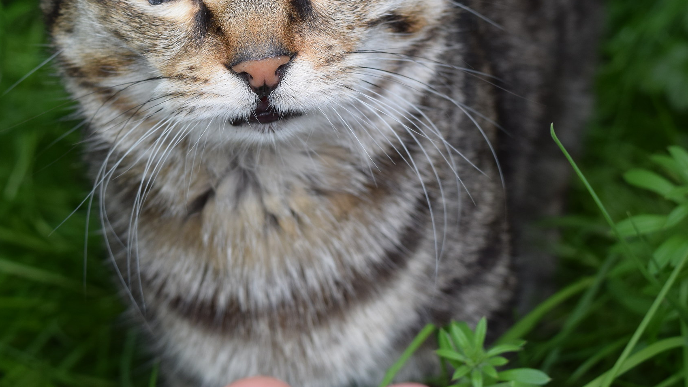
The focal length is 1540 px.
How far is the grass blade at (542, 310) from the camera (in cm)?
51.0
